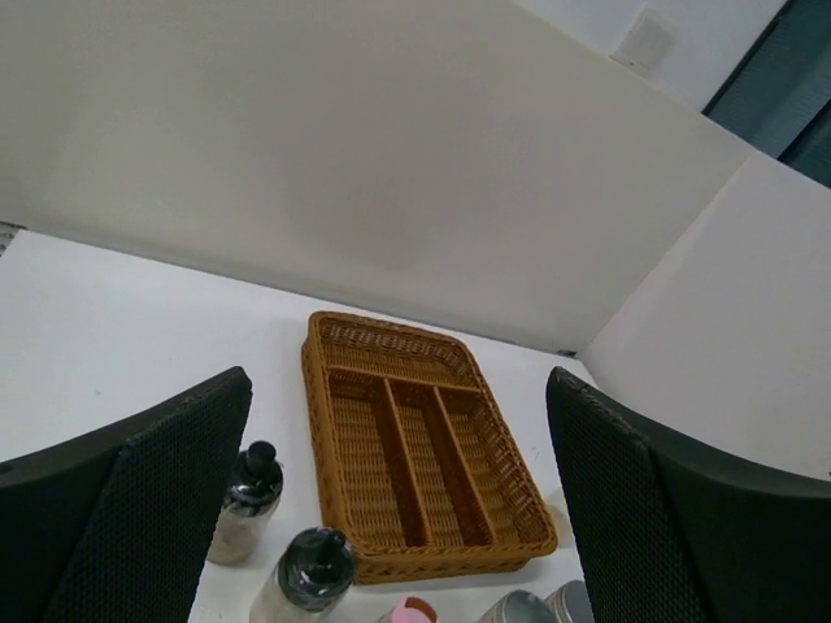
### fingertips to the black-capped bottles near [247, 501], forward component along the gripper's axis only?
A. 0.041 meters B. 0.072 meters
B. 0.072 meters

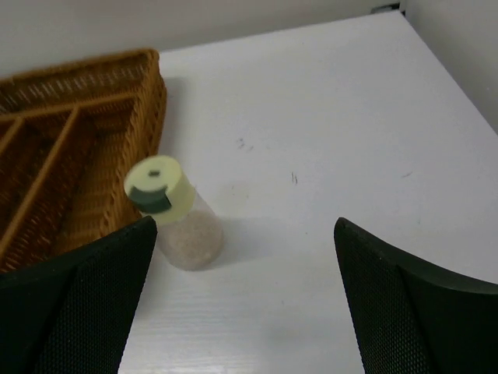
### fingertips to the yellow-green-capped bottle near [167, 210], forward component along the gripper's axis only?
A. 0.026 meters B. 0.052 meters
B. 0.052 meters

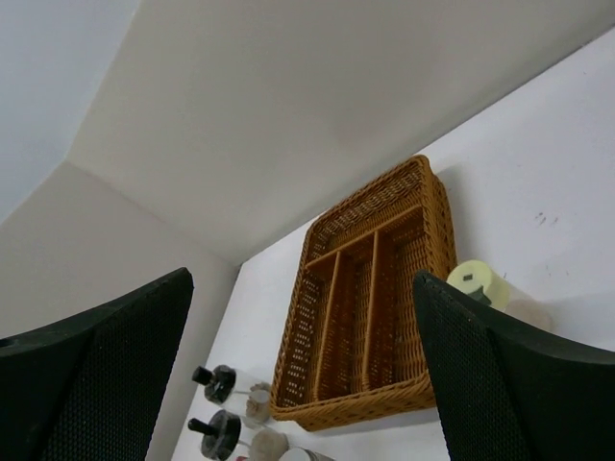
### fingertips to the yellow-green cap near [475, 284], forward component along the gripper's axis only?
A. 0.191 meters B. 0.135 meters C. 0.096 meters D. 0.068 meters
C. 0.096 meters

